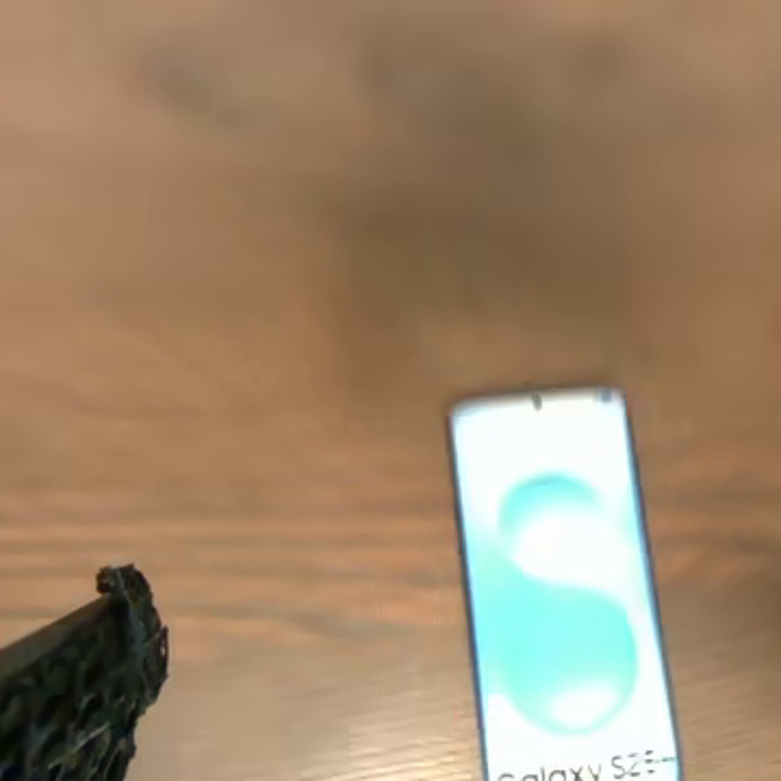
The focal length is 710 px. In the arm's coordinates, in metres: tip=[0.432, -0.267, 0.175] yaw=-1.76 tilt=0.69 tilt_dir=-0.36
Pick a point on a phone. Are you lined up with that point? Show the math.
Phone: at (578, 719)
Going straight down, the gripper lands at: (424, 580)
Error right in the picture ≈ 0.057 m
Error up in the picture ≈ -0.050 m
Picture right, in the arm's axes = (cos(yaw), sin(yaw)) = (cos(-1.76), sin(-1.76)) = (-0.188, -0.982)
Picture up, in the arm's axes = (-sin(yaw), cos(yaw)) = (0.982, -0.188)
Move = error right * picture right + error up * picture up = 0.057 * (-0.188, -0.982) + (-0.050) * (0.982, -0.188) = (-0.060, -0.047) m
Target = tip + move = (0.432, -0.267) + (-0.060, -0.047) = (0.372, -0.314) m
Distance to move = sqrt((-0.060)^2 + (-0.047)^2) = 0.076 m
Lined up (within 0.02 m)? 0.076 >= 0.02, so no
